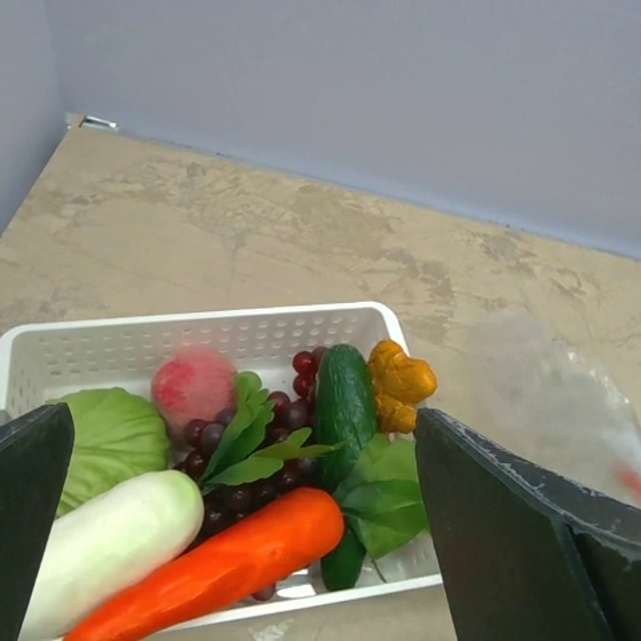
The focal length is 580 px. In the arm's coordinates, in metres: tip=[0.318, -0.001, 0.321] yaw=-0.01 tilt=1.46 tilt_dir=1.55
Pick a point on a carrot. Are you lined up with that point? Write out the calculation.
Carrot: pixel (285, 537)
Going straight down, the gripper lands at: (211, 584)
Offset right in the picture ≈ 0.042 m
Offset up in the picture ≈ 0.028 m
Picture right, in the arm's axes = (cos(yaw), sin(yaw)) = (cos(-0.01), sin(-0.01)) = (1.000, -0.010)
Picture up, in the arm's axes = (-sin(yaw), cos(yaw)) = (0.010, 1.000)
Move = offset right · picture right + offset up · picture up = 0.042 · (1.000, -0.010) + 0.028 · (0.010, 1.000) = (0.042, 0.028) m
Goal = tip + move = (0.318, -0.001) + (0.042, 0.028) = (0.360, 0.027) m
Length of the move = √(0.042² + 0.028²) = 0.050 m
Lined up (within 0.02 m)? 0.050 ≥ 0.02, so no
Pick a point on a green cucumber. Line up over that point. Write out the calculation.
Green cucumber: pixel (343, 403)
Going straight down, the gripper lands at: (211, 584)
Offset right in the picture ≈ 0.085 m
Offset up in the picture ≈ 0.122 m
Picture right, in the arm's axes = (cos(yaw), sin(yaw)) = (cos(-0.01), sin(-0.01)) = (1.000, -0.010)
Picture up, in the arm's axes = (-sin(yaw), cos(yaw)) = (0.010, 1.000)
Move = offset right · picture right + offset up · picture up = 0.085 · (1.000, -0.010) + 0.122 · (0.010, 1.000) = (0.086, 0.121) m
Goal = tip + move = (0.318, -0.001) + (0.086, 0.121) = (0.404, 0.120) m
Length of the move = √(0.086² + 0.121²) = 0.148 m
Already lined up (within 0.02 m)? 0.148 ≥ 0.02, so no
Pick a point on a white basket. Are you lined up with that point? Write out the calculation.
White basket: pixel (60, 359)
Going straight down, the gripper lands at: (211, 584)
Offset right in the picture ≈ -0.124 m
Offset up in the picture ≈ 0.165 m
Picture right, in the arm's axes = (cos(yaw), sin(yaw)) = (cos(-0.01), sin(-0.01)) = (1.000, -0.010)
Picture up, in the arm's axes = (-sin(yaw), cos(yaw)) = (0.010, 1.000)
Move = offset right · picture right + offset up · picture up = -0.124 · (1.000, -0.010) + 0.165 · (0.010, 1.000) = (-0.122, 0.166) m
Goal = tip + move = (0.318, -0.001) + (-0.122, 0.166) = (0.196, 0.165) m
Length of the move = √((-0.122)² + 0.166²) = 0.206 m
Lined up (within 0.02 m)? 0.206 ≥ 0.02, so no
